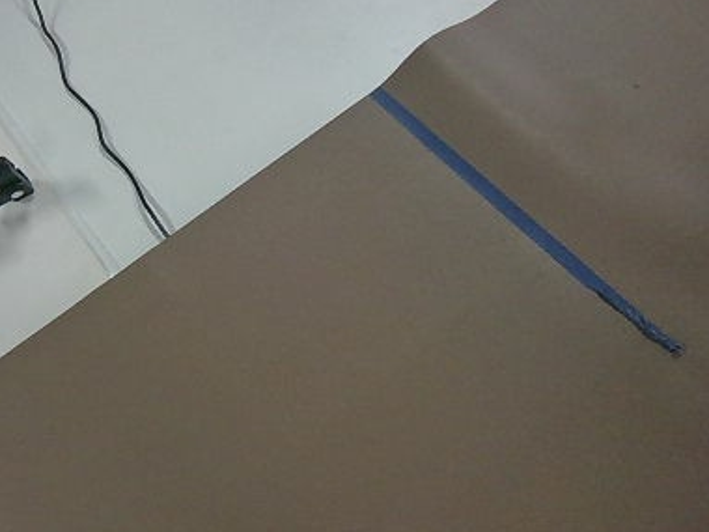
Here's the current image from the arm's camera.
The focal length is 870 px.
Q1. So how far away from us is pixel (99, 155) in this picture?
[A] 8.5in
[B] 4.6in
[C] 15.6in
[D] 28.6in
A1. D

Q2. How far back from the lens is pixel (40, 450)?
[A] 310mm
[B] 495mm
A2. B

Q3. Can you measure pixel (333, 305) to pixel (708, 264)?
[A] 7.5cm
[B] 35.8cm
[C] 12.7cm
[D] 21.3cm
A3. D

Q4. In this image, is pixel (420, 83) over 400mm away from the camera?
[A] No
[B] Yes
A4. B

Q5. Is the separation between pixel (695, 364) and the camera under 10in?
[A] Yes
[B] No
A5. B

